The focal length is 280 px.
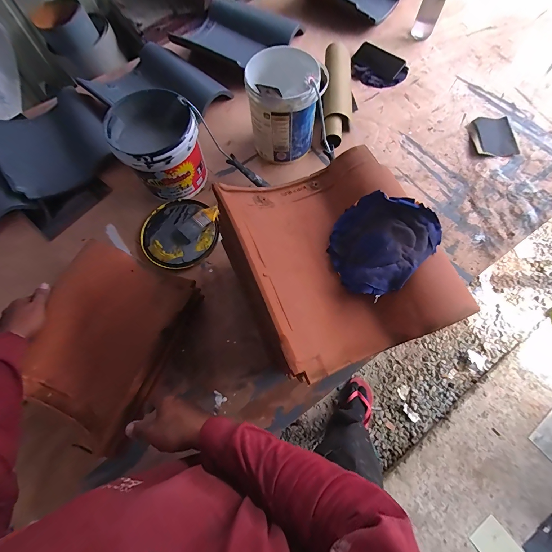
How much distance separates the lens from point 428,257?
0.42 metres

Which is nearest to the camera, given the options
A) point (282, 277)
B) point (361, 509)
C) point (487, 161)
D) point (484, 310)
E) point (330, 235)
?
point (361, 509)

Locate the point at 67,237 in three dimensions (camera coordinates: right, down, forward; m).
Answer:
(-0.546, -0.101, 0.740)

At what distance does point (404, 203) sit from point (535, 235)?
1.68 m

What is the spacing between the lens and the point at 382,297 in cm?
43.3

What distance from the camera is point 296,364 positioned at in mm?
369

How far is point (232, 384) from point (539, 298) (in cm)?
162.6

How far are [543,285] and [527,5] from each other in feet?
3.90

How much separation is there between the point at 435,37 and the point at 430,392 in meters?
1.37

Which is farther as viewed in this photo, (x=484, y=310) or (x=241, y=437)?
(x=484, y=310)

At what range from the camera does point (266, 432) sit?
0.37m

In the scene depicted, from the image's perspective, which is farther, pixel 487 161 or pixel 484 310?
pixel 484 310

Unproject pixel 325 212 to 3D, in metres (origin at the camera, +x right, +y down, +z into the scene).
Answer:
(0.086, -0.111, 0.492)

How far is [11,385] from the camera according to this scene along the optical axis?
17.90 inches

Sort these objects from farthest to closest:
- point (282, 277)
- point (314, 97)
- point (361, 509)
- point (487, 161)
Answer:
1. point (487, 161)
2. point (314, 97)
3. point (282, 277)
4. point (361, 509)

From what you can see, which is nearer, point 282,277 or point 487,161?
point 282,277

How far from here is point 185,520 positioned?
225 mm

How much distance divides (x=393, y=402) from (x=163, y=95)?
1408 mm

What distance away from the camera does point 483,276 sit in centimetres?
147.7

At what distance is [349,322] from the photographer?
43.1 cm

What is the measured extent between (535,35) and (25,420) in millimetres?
1778

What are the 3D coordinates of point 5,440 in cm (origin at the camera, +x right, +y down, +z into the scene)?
(-36.7, 22.3, 38.4)

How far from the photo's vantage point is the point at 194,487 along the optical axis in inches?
11.15
